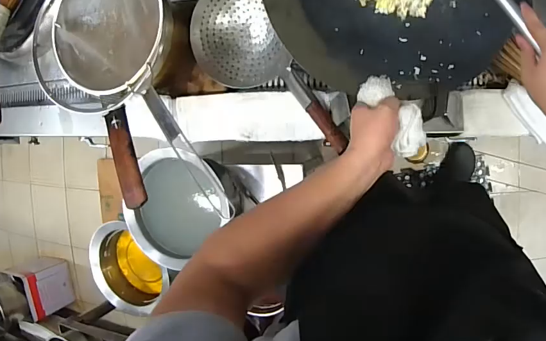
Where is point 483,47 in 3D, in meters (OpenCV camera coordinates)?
(0.337, -0.197, 0.550)

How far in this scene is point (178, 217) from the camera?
0.955 m

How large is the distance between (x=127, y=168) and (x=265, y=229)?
275 mm

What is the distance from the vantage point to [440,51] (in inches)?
23.03

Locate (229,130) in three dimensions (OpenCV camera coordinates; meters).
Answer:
(-0.085, -0.075, 0.758)

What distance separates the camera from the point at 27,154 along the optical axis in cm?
172.1

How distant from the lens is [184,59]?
0.780m

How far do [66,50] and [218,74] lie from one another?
1.031 feet

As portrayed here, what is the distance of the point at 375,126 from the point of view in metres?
0.494

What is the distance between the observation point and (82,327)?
2.850 ft

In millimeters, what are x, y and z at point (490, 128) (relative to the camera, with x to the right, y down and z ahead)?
(399, -72, 647)

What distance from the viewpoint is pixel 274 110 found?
726 millimetres

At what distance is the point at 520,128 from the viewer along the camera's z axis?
62.2 cm

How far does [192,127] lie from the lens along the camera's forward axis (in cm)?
76.3
